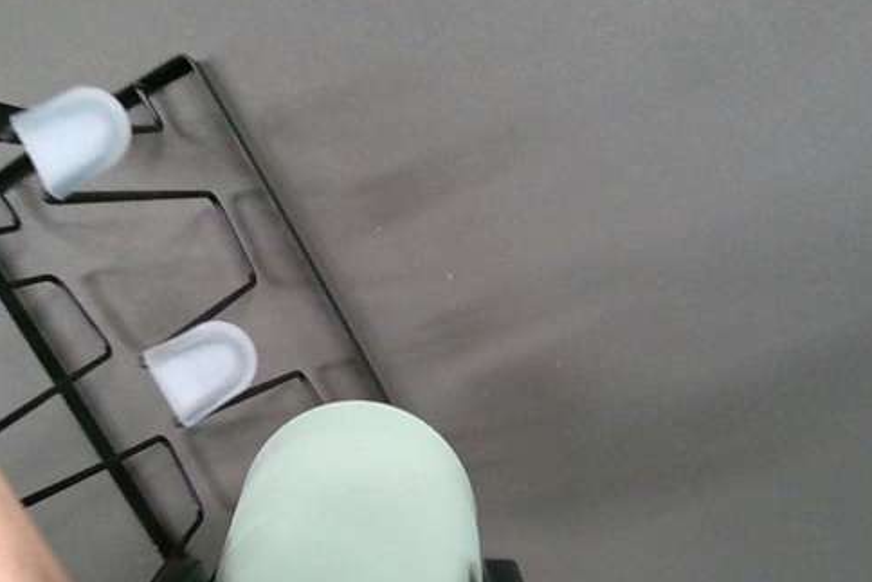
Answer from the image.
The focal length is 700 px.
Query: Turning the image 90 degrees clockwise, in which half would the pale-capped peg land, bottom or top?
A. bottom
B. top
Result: B
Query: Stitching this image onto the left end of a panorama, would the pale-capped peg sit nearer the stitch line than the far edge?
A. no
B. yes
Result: A
